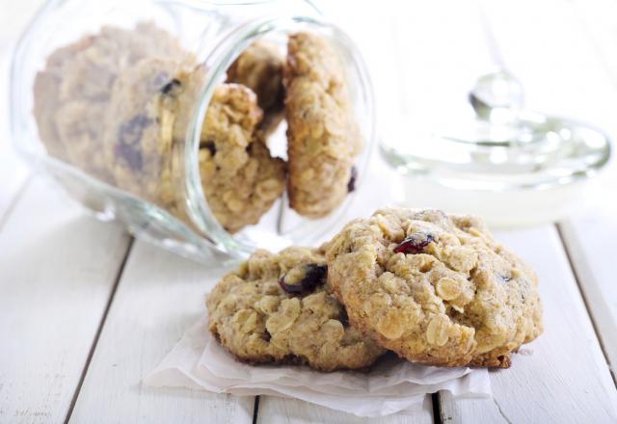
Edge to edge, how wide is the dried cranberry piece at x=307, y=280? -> roughly 0.9 cm
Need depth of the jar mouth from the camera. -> About 45.7 cm.
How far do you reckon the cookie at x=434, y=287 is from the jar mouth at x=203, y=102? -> They're about 11.1 cm apart.
